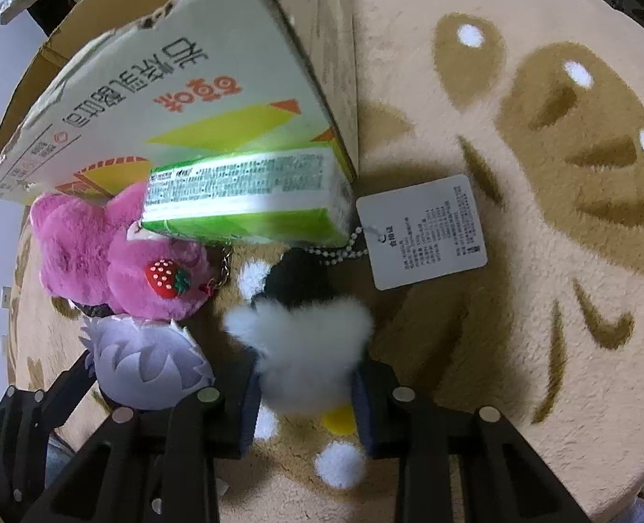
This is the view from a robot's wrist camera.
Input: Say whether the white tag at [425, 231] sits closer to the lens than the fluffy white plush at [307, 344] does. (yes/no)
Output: No
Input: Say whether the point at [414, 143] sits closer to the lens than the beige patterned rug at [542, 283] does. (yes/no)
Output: No
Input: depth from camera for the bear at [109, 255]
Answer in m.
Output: Roughly 0.106 meters from the viewpoint.
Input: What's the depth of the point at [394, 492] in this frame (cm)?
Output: The camera is 10.6 centimeters from the point at [394, 492].
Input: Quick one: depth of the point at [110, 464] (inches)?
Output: Approximately 1.6 inches.
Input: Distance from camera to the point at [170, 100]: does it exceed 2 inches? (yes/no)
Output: Yes
